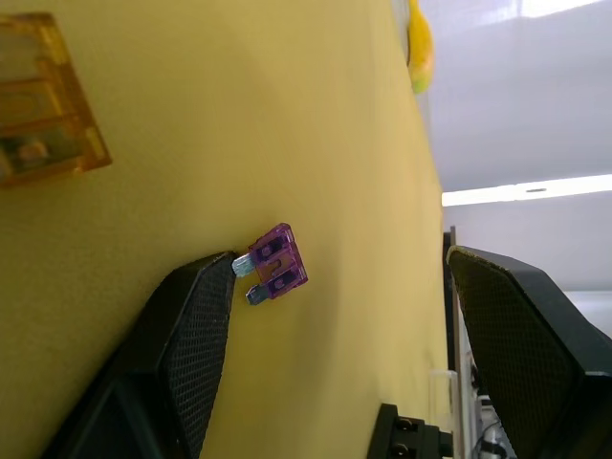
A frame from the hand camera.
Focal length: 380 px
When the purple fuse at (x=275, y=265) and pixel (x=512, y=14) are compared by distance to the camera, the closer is the purple fuse at (x=275, y=265).
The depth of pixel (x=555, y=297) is 6.4 cm.
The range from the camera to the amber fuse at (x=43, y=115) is 5.5 cm.
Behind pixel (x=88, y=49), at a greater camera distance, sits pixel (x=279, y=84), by 6.0 cm.
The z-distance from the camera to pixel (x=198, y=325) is 7.1 cm.
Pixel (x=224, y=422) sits 8.1 cm from the camera.
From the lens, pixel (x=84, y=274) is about 6.1 cm away.
